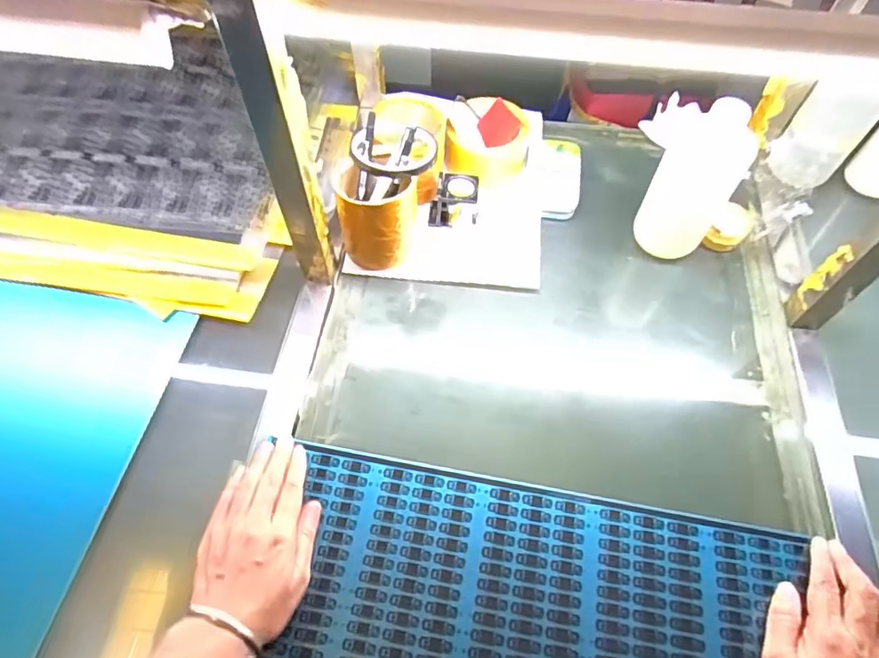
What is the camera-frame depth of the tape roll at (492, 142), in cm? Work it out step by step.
Edge pixels: (487, 97), (487, 188)
True size across the line of sight ≈ 10.8 cm
Size in pixels = 188 - 97 = 91 px
Focal length ≈ 550 px
Depth = focal length * true size / size in pixels = 550 * 10.8 / 91 = 65.3 cm
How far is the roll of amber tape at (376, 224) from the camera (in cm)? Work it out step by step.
Edge pixels: (355, 165), (355, 265)
True size across the line of sight ≈ 10.2 cm
Size in pixels = 265 - 165 = 100 px
Depth = focal length * true size / size in pixels = 550 * 10.2 / 100 = 56.1 cm
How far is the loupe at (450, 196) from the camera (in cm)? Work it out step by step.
Edge pixels: (448, 172), (448, 227)
True size across the line of sight ≈ 6.0 cm
Size in pixels = 227 - 172 = 55 px
Depth = focal length * true size / size in pixels = 550 * 6.0 / 55 = 60.0 cm
